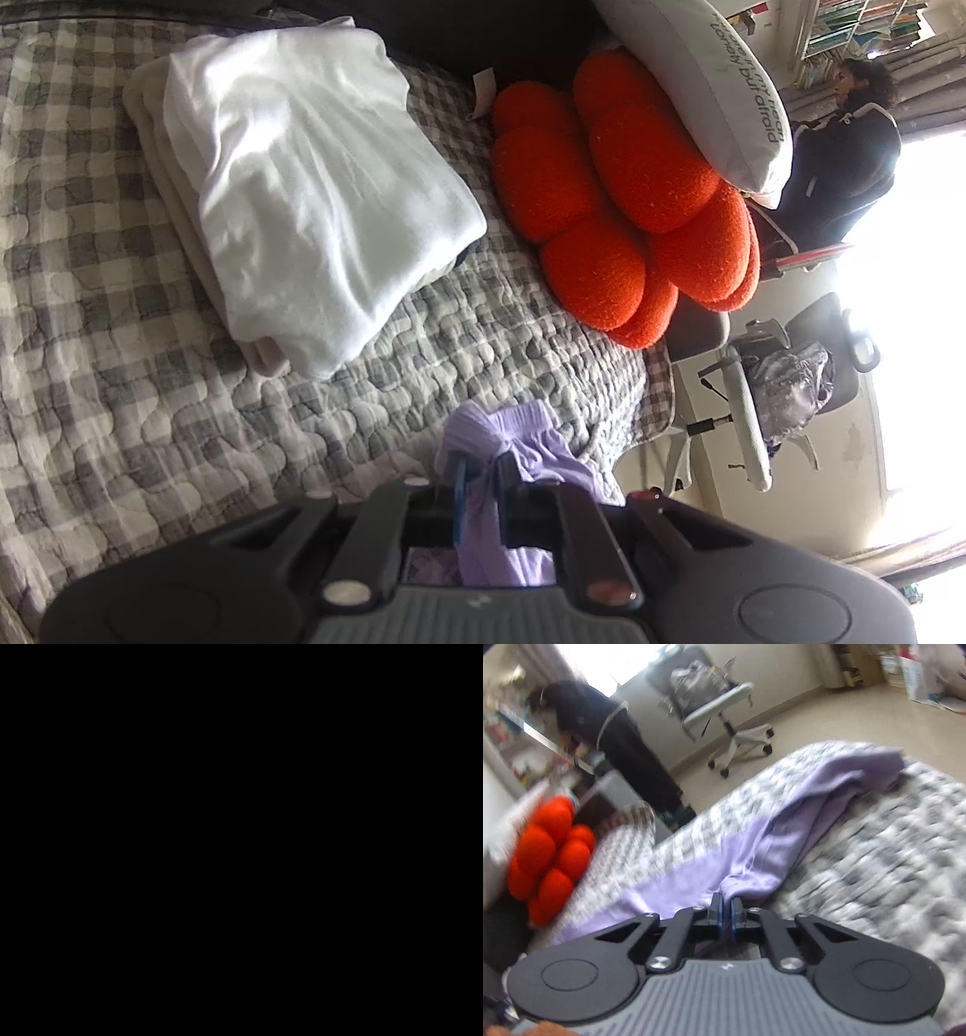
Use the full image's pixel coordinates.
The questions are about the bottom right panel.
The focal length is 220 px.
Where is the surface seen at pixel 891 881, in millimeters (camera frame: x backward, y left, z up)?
(-121, -114, -26)

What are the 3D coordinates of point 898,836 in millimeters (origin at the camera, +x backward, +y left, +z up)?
(-138, -135, 6)

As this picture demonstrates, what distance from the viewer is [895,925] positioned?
0.103 meters

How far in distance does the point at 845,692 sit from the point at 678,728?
5.202ft

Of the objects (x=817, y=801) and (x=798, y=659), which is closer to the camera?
(x=817, y=801)

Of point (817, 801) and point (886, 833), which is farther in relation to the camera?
point (817, 801)

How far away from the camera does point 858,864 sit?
0.147 metres

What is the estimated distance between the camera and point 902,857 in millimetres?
126

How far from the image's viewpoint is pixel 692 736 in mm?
1334

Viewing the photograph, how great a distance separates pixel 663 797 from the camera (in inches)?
51.56

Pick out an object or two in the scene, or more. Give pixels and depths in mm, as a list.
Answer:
- office chair (718, 704): 1106 mm
- grey checked quilt (890, 855): 133 mm
- lavender garment (785, 837): 172 mm

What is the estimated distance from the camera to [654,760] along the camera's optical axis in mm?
1283

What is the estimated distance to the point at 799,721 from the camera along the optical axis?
4.790 ft

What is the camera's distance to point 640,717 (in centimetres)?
172.3

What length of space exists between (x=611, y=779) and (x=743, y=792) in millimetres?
598

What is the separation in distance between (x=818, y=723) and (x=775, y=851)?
59.19 inches

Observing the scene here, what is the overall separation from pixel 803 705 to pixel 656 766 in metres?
1.440

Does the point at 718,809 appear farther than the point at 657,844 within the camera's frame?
No
